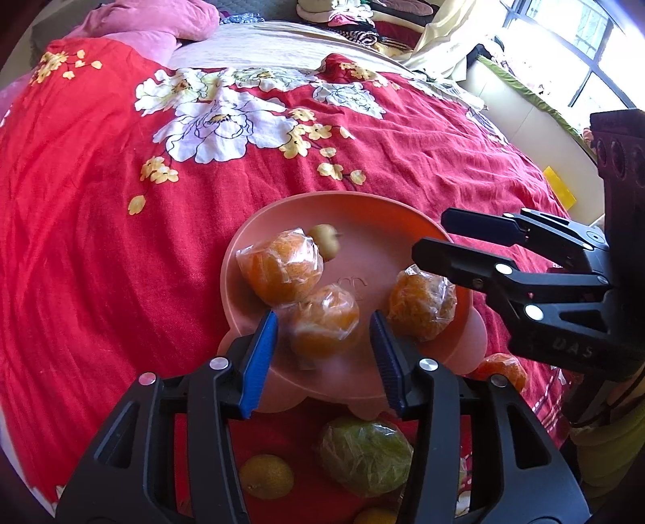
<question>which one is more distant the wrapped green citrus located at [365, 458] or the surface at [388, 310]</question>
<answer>the surface at [388, 310]</answer>
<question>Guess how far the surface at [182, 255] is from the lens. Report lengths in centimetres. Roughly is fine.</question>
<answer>about 13 centimetres</answer>
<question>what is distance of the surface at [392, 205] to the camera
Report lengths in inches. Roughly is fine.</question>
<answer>about 7 inches</answer>
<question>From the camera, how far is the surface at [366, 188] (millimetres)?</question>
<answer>about 205 millimetres</answer>
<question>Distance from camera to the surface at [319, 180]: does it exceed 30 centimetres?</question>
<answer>no</answer>
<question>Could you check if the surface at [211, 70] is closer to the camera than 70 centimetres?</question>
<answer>yes</answer>
